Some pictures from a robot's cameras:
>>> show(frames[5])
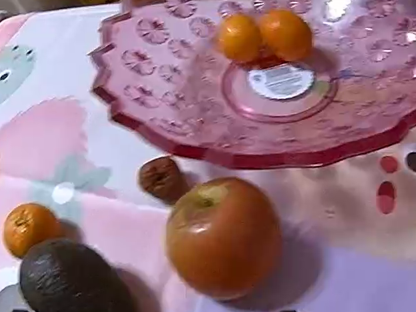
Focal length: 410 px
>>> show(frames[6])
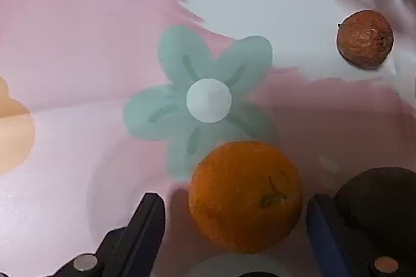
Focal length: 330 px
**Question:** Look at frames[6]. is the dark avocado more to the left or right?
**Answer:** right

